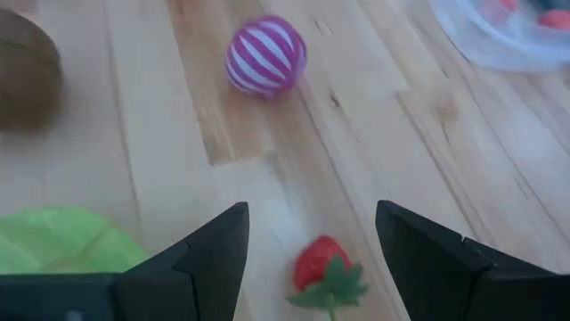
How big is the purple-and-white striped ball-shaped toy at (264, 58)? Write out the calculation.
Real size ~ 4.9 cm
Endpoints: (244, 91), (287, 22)
Apparent size = sqrt((287 - 244)**2 + (91 - 22)**2) = 81 px
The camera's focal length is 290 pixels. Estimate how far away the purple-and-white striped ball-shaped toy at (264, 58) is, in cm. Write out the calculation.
Depth = focal length * real size / apparent size = 290 * 4.9 / 81 = 17.5 cm
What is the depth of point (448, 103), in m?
0.245
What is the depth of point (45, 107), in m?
0.156
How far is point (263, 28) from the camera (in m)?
0.170
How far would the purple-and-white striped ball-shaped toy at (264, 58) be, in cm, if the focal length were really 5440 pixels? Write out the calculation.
Depth = focal length * real size / apparent size = 5440 * 4.9 / 81 = 329.1 cm
